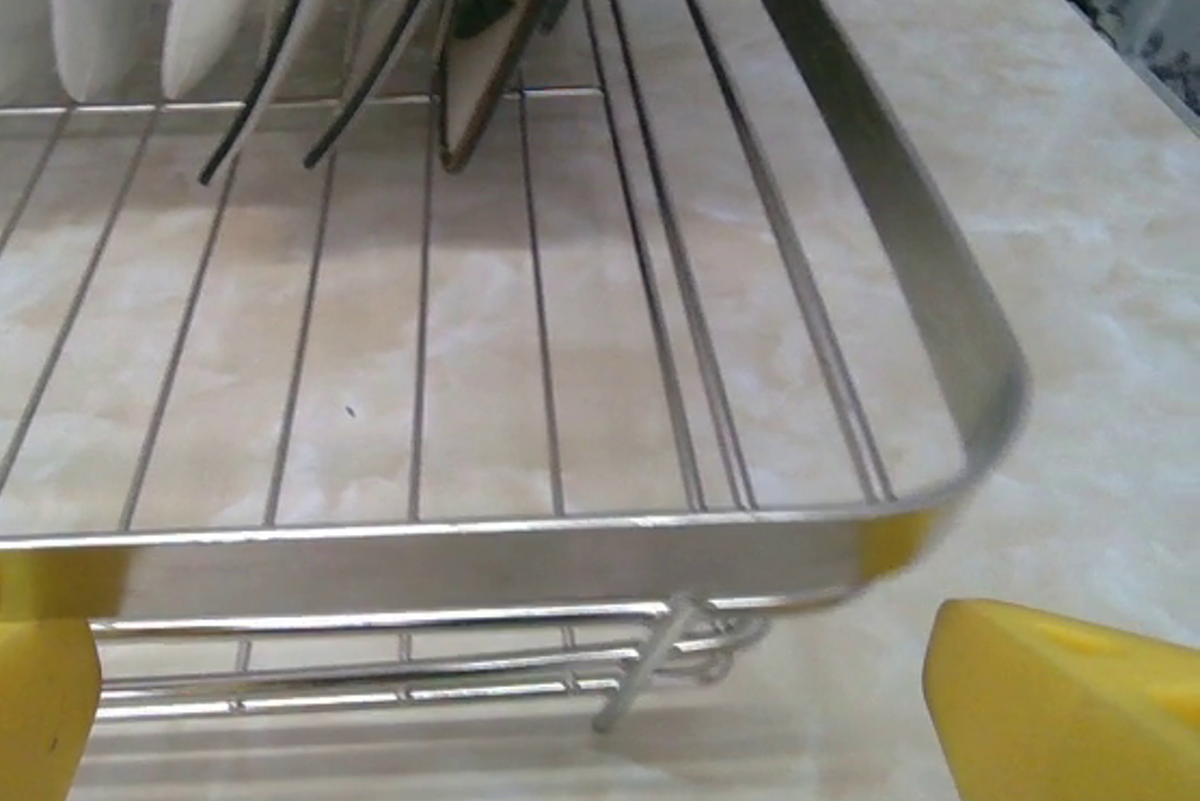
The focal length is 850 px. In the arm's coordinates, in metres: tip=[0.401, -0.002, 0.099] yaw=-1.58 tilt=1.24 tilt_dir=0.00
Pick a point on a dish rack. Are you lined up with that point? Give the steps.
Dish rack: at (631, 562)
Spot straight below the gripper: below the picture
Offset right in the picture ≈ 0.013 m
Offset up in the picture ≈ 0.006 m
Picture right, in the arm's axes = (cos(yaw), sin(yaw)) = (cos(-1.58), sin(-1.58)) = (-0.009, -1.000)
Picture up, in the arm's axes = (-sin(yaw), cos(yaw)) = (1.000, -0.009)
Move = offset right × picture right + offset up × picture up = 0.013 × (-0.009, -1.000) + 0.006 × (1.000, -0.009) = (0.006, -0.013) m
Goal = tip + move = (0.401, -0.002) + (0.006, -0.013) = (0.407, -0.015) m
Distance to move = √(0.006² + (-0.013)²) = 0.014 m
Lined up (within 0.02 m)? 0.014 < 0.02, so yes
